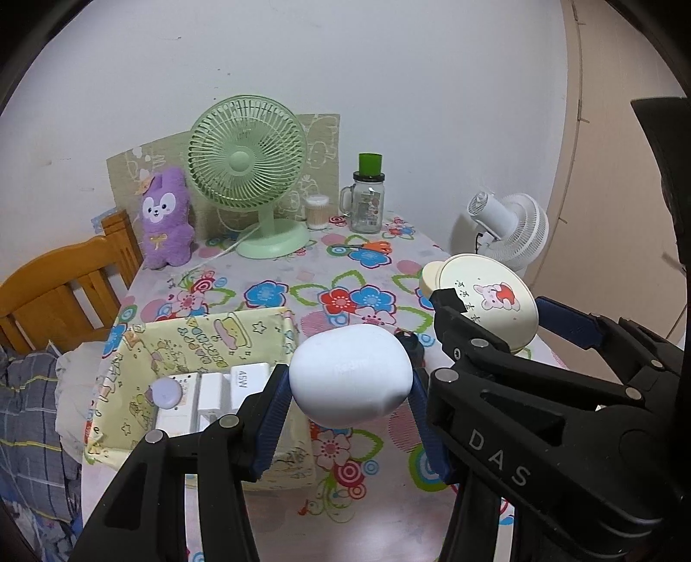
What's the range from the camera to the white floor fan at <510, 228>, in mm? 707 mm.
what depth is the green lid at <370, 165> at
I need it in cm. 52 cm.
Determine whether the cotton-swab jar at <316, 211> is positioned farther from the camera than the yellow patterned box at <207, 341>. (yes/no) Yes.
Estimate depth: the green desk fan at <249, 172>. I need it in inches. 15 in.
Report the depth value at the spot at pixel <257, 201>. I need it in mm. 432 mm.
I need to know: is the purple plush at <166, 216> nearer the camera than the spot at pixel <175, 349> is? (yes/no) No.
